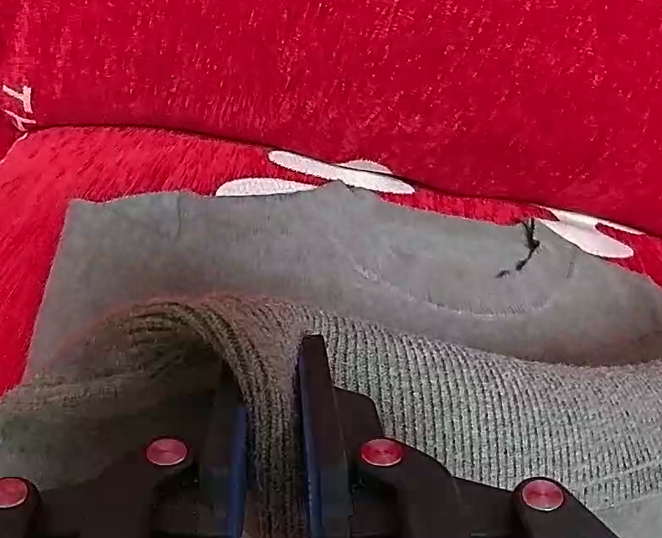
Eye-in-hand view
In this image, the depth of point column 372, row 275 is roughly 28.0 centimeters.
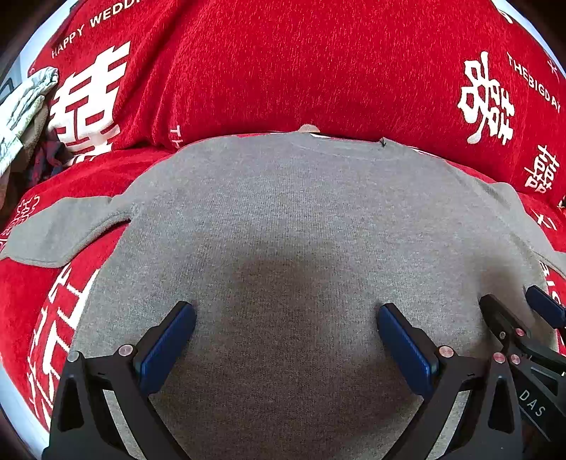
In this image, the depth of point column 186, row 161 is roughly 22.9 centimeters.
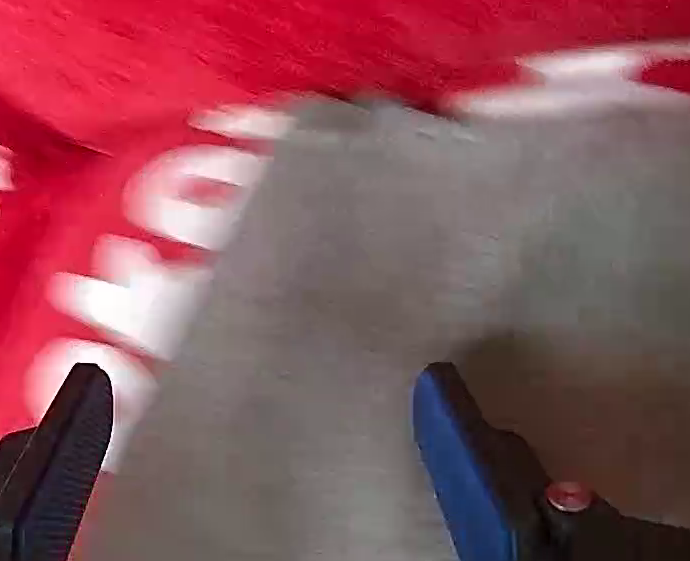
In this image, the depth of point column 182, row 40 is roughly 25.6 centimeters.
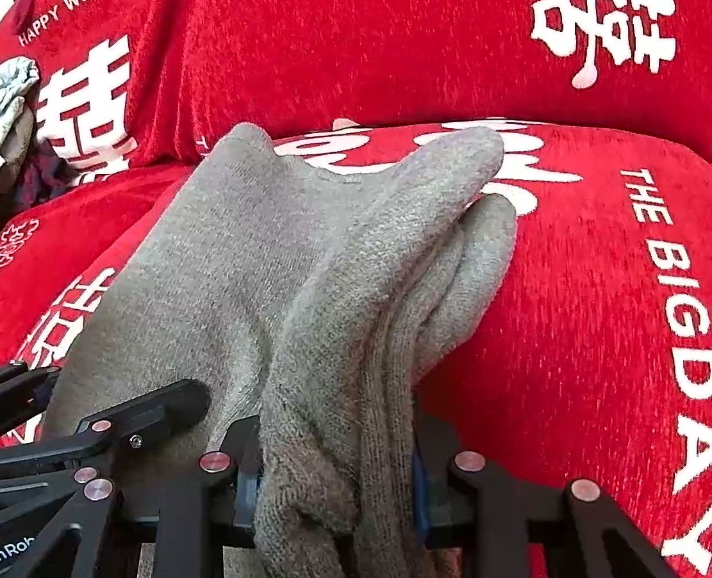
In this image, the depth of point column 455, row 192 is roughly 12.1 centimeters.
